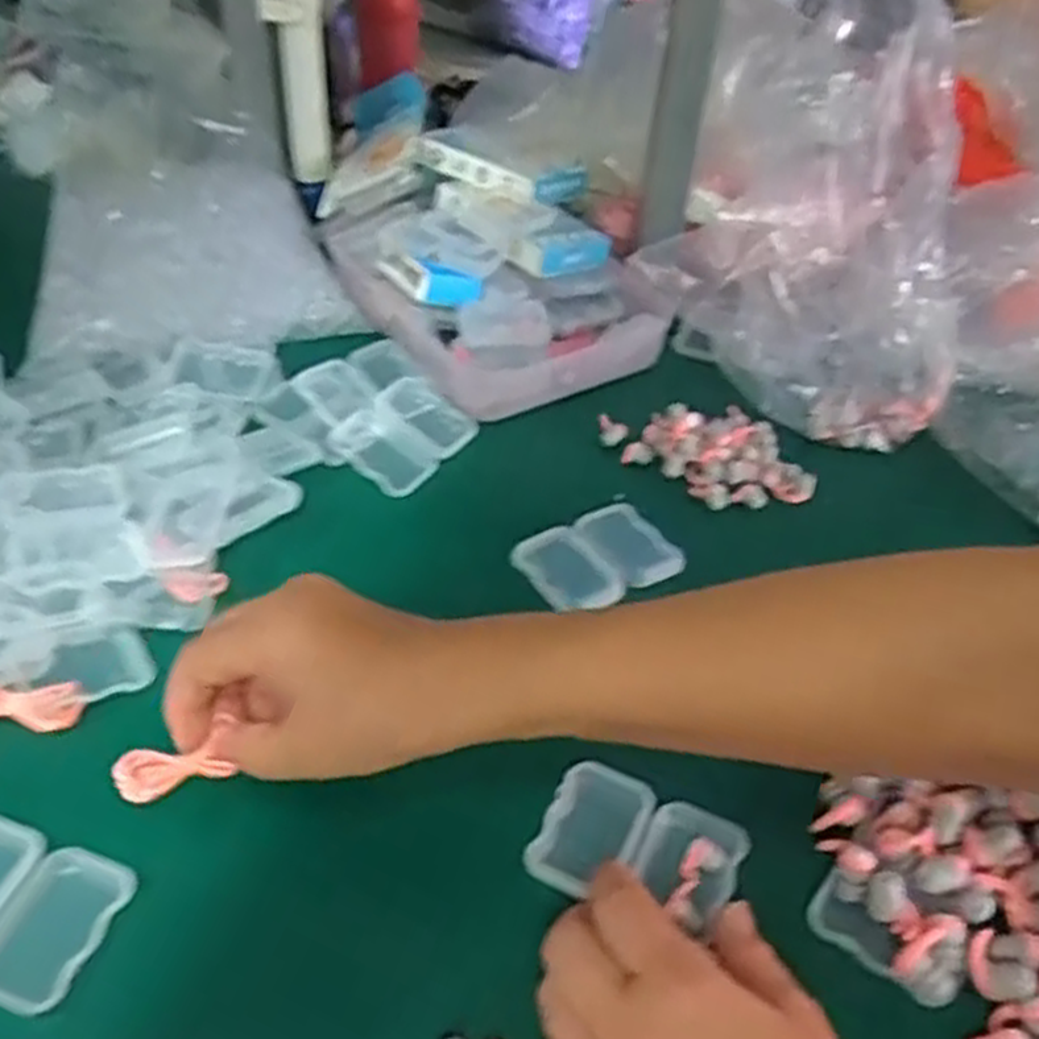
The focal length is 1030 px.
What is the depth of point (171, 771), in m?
0.38
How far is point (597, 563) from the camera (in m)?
0.53
